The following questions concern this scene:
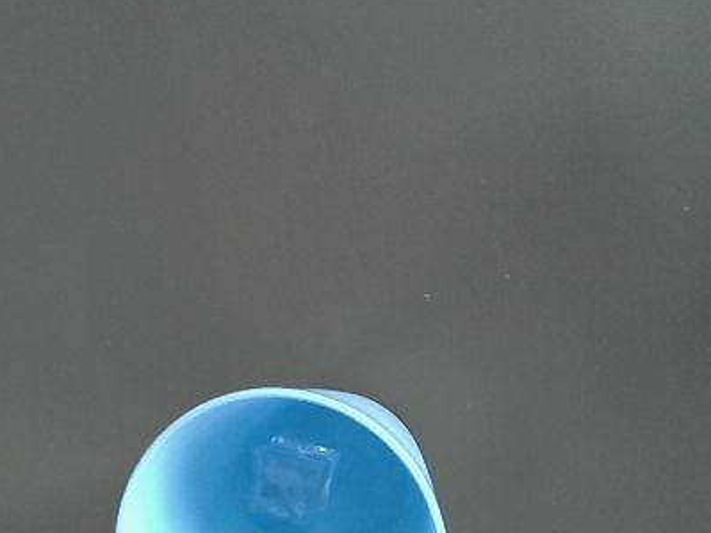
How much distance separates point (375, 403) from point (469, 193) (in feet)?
0.236

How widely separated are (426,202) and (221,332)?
0.080 meters

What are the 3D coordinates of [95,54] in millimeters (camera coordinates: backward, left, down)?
(-282, 89, -73)

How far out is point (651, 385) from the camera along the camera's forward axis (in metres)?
0.250

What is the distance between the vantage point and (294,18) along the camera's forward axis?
27.1cm

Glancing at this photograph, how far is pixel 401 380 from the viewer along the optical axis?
0.859 feet

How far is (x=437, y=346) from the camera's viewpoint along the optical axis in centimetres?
26.0

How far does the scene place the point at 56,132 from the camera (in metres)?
0.283

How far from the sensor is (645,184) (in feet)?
0.829

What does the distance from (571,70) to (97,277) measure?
0.168 meters

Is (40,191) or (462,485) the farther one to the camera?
(40,191)

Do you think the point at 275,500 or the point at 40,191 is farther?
the point at 40,191

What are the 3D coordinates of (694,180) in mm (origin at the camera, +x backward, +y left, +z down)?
(-250, -100, -25)

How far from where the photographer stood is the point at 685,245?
0.821 feet

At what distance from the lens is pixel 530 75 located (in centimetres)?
25.9

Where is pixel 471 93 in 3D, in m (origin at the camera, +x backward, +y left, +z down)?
(-0.262, -0.036, -0.054)

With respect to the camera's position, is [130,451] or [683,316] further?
[130,451]

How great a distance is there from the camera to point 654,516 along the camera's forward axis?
0.816ft

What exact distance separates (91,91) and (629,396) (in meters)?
0.202

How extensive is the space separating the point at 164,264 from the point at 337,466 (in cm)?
8.8

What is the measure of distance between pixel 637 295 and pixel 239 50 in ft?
0.486
